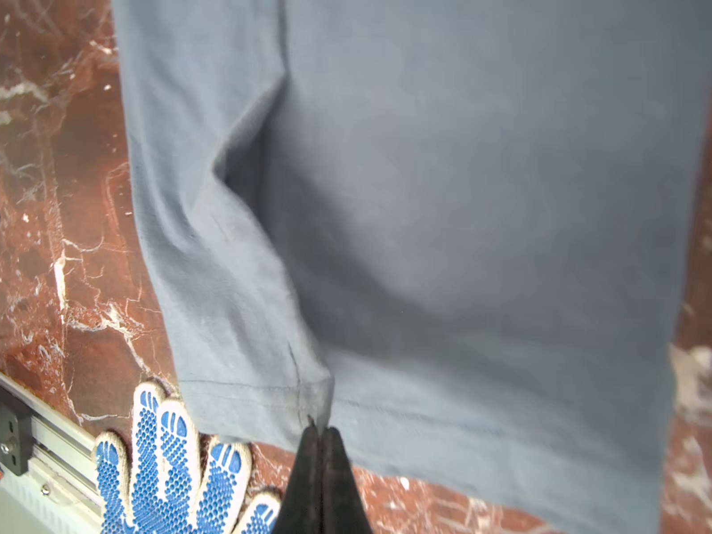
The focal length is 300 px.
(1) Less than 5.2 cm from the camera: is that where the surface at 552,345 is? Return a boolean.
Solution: false
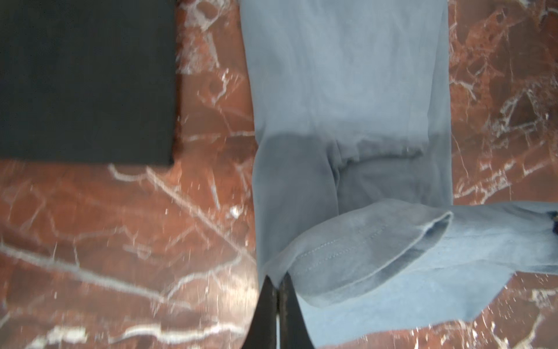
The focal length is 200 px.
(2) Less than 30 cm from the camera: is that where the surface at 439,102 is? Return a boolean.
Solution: true
